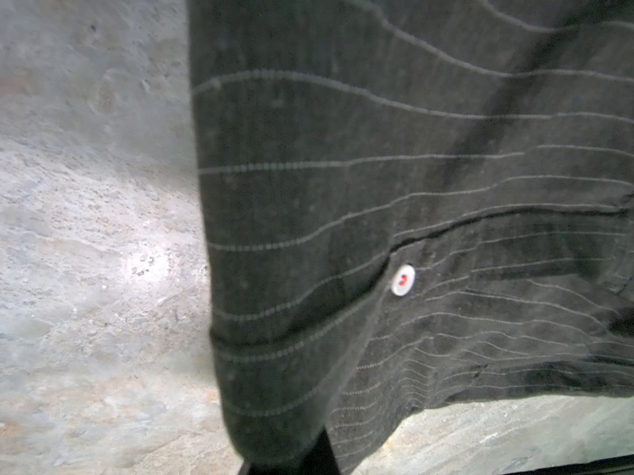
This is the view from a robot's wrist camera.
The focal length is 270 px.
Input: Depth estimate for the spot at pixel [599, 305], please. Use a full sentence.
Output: The distance between the lens and the spot at pixel [599, 305] is 216 mm.
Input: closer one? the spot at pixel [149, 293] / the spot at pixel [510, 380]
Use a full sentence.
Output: Between the spot at pixel [149, 293] and the spot at pixel [510, 380], the one closer to the camera is the spot at pixel [149, 293].
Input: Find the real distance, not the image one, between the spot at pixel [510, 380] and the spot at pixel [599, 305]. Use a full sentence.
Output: From the spot at pixel [510, 380] to the spot at pixel [599, 305] it is 87 mm.
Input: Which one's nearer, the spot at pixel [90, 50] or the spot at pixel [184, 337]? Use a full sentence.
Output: Of the spot at pixel [184, 337] and the spot at pixel [90, 50], the one nearer the lens is the spot at pixel [90, 50].
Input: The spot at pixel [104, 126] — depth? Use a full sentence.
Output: The range from the camera to the spot at pixel [104, 126] is 97 mm.
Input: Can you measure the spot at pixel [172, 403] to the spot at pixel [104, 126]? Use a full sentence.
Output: The distance of the spot at pixel [172, 403] from the spot at pixel [104, 126] is about 158 mm.
